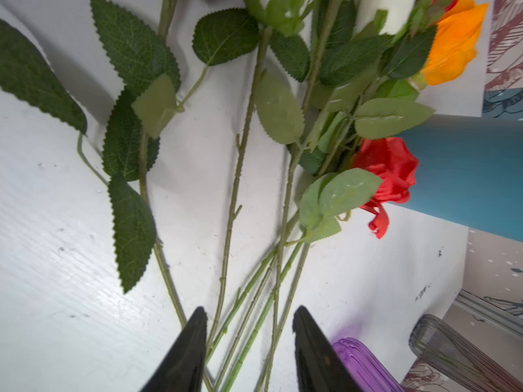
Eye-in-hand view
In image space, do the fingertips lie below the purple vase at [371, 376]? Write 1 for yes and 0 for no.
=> 0
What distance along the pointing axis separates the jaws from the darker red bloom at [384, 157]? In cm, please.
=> 11.7
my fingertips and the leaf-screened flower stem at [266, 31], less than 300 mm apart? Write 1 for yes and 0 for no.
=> 1
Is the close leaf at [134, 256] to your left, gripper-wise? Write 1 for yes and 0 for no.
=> 1
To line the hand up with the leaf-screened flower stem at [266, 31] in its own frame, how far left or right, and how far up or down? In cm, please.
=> right 1.3; up 11.0
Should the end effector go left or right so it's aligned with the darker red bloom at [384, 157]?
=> right
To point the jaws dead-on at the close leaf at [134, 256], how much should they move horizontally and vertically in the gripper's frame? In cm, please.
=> left 4.6; up 2.5
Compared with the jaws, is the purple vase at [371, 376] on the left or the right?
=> right
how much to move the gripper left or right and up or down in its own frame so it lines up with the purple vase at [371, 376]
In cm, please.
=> right 16.1; down 24.2
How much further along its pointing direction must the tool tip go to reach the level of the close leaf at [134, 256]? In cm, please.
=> 0.9
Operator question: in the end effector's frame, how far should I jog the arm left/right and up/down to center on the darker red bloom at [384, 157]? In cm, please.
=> right 11.8; up 2.8
